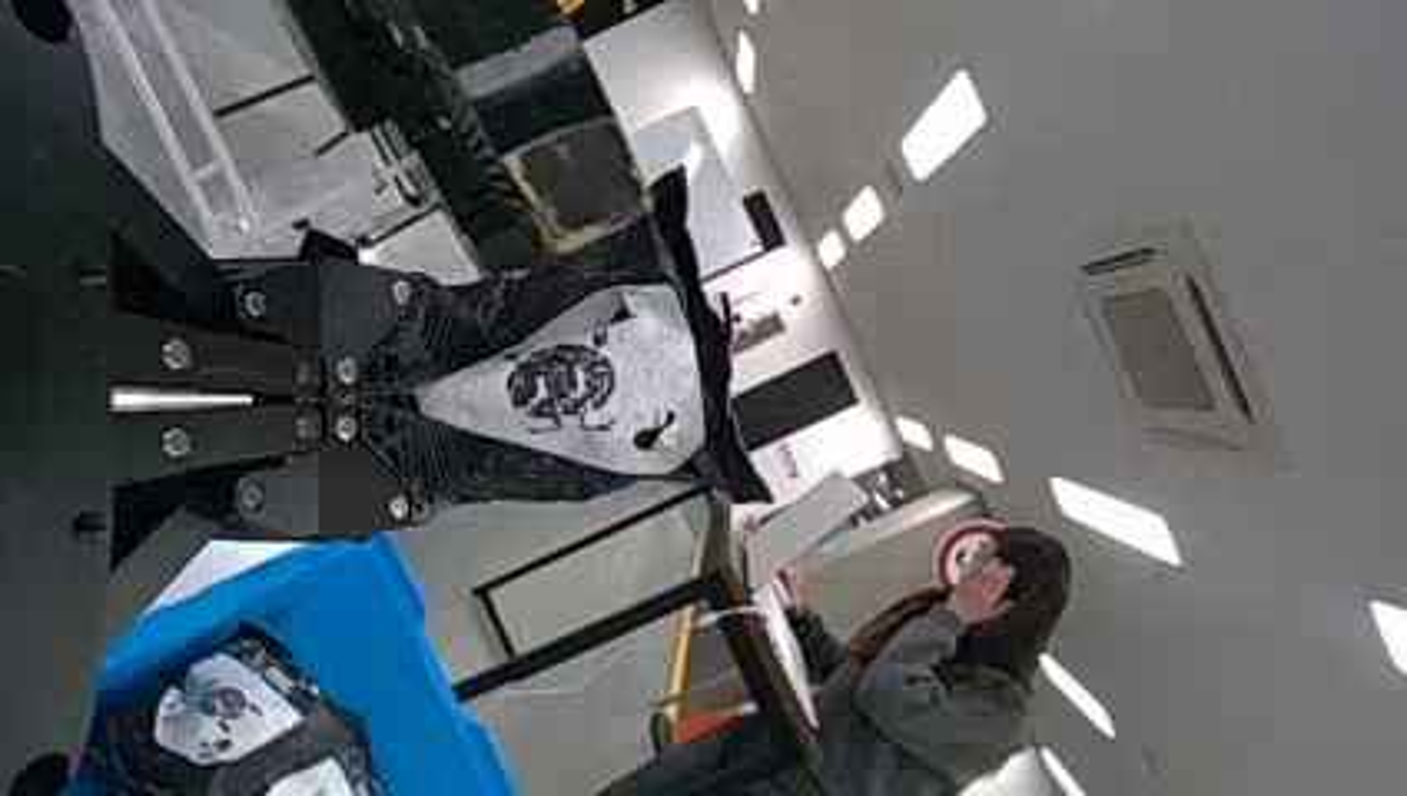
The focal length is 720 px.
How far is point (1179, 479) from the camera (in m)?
3.336
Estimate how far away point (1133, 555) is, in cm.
414.1
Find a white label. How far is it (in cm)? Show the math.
Location: (227, 714)
Edge pixels: (184, 683), (252, 751)
Span in pixels = sqrt((252 - 184)^2 + (751 - 683)^2) = 96 px
Real span ≈ 4.7 cm
Distance from the camera = focal length * real span / span in pixels = 720 * 4.7 / 96 = 35.2 cm
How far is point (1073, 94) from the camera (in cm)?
282.8
